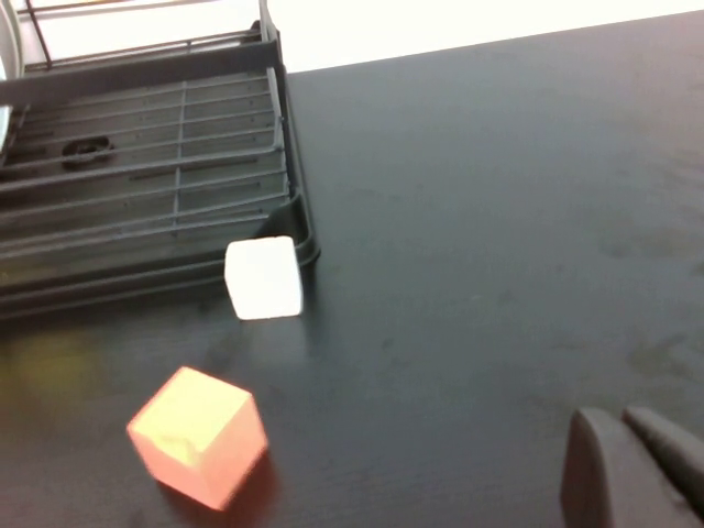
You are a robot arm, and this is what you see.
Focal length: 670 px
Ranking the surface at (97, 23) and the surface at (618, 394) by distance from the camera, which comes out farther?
the surface at (97, 23)
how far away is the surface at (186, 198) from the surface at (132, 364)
0.138 m
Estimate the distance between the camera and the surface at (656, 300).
0.357 m
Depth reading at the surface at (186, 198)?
0.447 m
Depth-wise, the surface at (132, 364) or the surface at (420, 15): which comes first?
the surface at (132, 364)
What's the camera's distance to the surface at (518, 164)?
0.465 m
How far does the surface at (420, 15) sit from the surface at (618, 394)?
0.442 m
